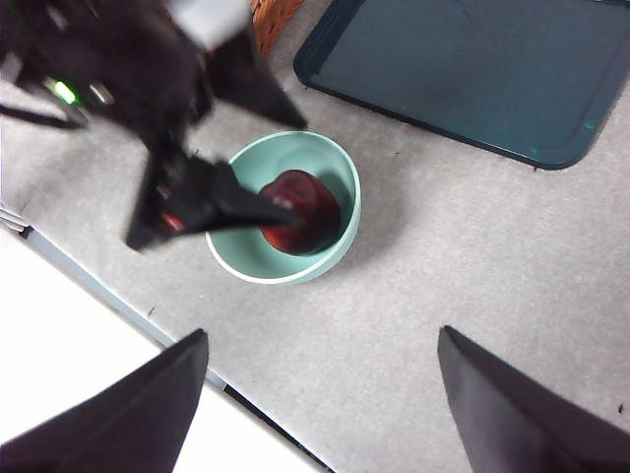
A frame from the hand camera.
Could you work out how far sideways the hand must move to line up with the teal bowl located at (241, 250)? Report lengths in cm. Reply in plain English.
Best guess: 6.1 centimetres left.
move needed by the fingertips to reach the dark tray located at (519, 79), gripper frame
Report lengths in cm. Reply in plain English.
15.4 centimetres right, 5.9 centimetres up and 26.7 centimetres forward in the gripper frame.
how much further forward from fingertips to the teal bowl
Report lengths in cm. Reply in plain English.
The teal bowl is 20.0 centimetres ahead.
